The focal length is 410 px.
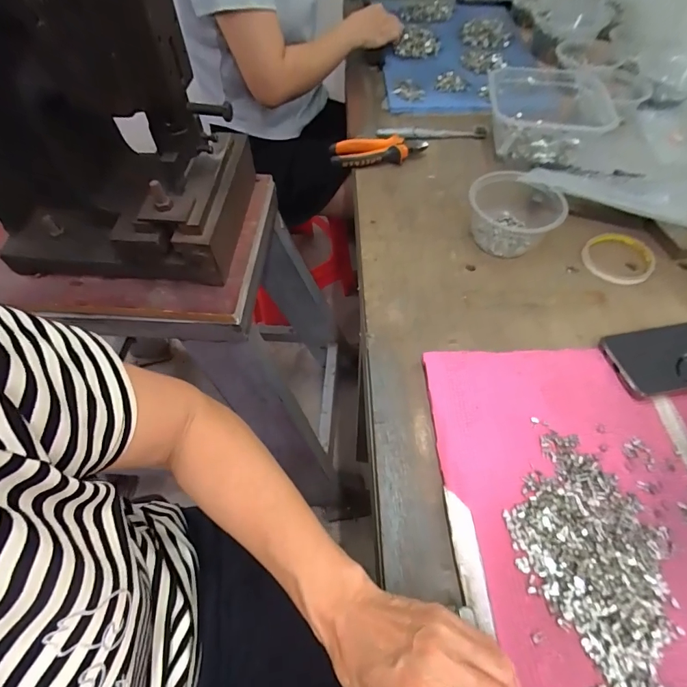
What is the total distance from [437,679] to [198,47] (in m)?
0.95

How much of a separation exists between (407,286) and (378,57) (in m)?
0.56

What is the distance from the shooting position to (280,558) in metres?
0.31

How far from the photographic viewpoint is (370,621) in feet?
0.91

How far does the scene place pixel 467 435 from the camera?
1.283 ft

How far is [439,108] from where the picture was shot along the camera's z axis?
0.71 meters

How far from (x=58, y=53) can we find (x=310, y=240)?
3.882ft

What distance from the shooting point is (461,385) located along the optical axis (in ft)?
1.37

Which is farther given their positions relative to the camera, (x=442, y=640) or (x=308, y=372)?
(x=308, y=372)

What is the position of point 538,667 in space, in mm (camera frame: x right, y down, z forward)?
(139, 231, 293)

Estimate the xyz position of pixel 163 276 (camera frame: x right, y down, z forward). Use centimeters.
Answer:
(-24.0, -9.0, 54.8)

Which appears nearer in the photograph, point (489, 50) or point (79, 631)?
point (79, 631)

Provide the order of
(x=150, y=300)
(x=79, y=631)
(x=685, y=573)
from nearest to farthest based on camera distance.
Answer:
1. (x=79, y=631)
2. (x=685, y=573)
3. (x=150, y=300)

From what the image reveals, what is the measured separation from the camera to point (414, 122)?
0.71 meters

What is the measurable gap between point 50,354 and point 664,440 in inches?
19.62

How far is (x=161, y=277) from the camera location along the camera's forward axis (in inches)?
21.72

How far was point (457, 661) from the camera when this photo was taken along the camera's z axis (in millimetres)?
250

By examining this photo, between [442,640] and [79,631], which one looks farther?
[442,640]

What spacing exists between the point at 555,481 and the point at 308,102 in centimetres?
80.2

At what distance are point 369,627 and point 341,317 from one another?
3.645 ft

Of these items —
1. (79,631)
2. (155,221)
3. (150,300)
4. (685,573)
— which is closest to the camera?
(79,631)

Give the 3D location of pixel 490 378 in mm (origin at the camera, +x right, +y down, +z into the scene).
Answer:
(152, 35, 423)

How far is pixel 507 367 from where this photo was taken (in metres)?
0.43
